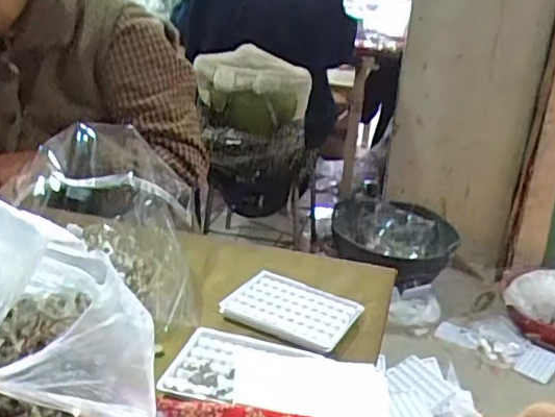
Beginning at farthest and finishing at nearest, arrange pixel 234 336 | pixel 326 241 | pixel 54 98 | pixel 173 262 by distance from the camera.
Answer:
pixel 326 241 > pixel 54 98 > pixel 173 262 > pixel 234 336

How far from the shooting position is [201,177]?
102.9cm

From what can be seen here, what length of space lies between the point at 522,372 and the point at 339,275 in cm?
118.6

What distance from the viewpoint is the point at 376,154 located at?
2.575 meters

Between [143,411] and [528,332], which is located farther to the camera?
[528,332]

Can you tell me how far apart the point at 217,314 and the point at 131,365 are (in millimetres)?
190

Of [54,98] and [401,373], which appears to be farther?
[401,373]

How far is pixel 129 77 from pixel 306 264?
430 mm

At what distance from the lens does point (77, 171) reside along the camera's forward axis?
67.4 cm

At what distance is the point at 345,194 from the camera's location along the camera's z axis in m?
2.777

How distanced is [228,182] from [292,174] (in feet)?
0.776

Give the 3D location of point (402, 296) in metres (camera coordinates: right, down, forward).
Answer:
(0.377, 0.266, 1.873)

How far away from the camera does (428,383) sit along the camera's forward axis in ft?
3.618

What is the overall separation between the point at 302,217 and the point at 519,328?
904 millimetres

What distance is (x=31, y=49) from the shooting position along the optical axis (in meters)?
0.946

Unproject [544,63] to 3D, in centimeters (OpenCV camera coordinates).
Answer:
(60.8, -33.1, 140.4)

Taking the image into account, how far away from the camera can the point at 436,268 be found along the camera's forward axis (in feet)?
6.207

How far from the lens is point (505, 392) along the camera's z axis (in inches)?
64.51

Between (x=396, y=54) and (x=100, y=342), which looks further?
(x=396, y=54)

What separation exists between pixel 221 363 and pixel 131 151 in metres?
0.266

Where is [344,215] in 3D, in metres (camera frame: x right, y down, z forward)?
(0.224, 0.023, 2.096)

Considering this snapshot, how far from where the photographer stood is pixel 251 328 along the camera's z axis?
0.633m

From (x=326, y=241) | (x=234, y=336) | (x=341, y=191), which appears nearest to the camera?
(x=234, y=336)
